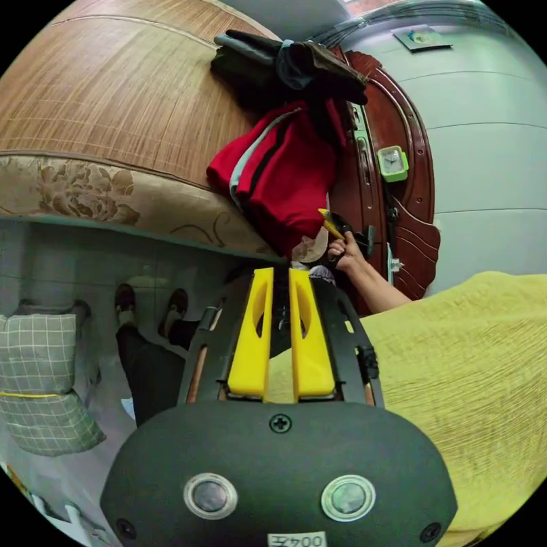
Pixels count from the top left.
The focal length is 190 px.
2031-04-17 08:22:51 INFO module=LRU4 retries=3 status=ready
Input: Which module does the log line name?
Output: LRU4
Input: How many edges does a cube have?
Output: A cube has twelve edges.
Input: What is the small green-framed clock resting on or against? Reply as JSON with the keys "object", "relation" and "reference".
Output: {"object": "green-framed clock", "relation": "on", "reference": "reddish-brown wooden headboard"}
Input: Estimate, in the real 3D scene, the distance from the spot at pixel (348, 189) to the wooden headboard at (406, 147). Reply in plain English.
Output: The 3D distance between the spot at pixel (348, 189) and the wooden headboard at (406, 147) comes to 45.0 cm.
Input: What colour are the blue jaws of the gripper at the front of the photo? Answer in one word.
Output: Yellow
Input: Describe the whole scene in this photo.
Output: A wide-angle view from a gripper with yellow jaws shows a bedroom with a bed, a bamboo-look mat on top and a reddish-brown wooden headboard. Folded dark clothes and a red garment lie at the head of the bed, and a hand is reaching in near them. There is also a yellow cloth on the right and a checked grey cushion or seat on the left.
